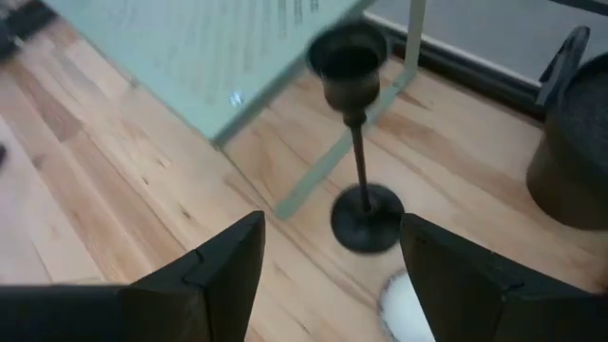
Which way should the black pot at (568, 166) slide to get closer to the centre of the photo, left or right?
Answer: Left
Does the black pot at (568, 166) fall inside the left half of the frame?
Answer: No
